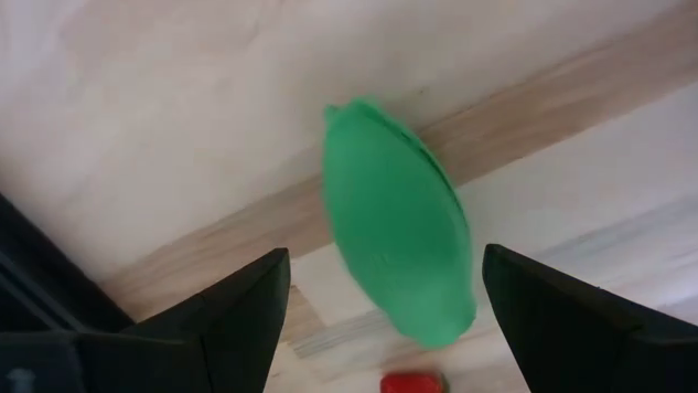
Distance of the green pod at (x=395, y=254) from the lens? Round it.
The distance from the camera to the green pod at (x=395, y=254) is 0.12 m.
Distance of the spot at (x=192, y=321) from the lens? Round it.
The distance from the camera to the spot at (x=192, y=321) is 0.06 m.
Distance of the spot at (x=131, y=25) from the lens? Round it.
The distance from the camera to the spot at (x=131, y=25) is 0.13 m.
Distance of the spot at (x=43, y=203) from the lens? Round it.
The distance from the camera to the spot at (x=43, y=203) is 0.18 m.
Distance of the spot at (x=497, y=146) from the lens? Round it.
The distance from the camera to the spot at (x=497, y=146) is 0.14 m.
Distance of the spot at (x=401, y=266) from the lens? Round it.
The distance from the camera to the spot at (x=401, y=266) is 0.12 m.
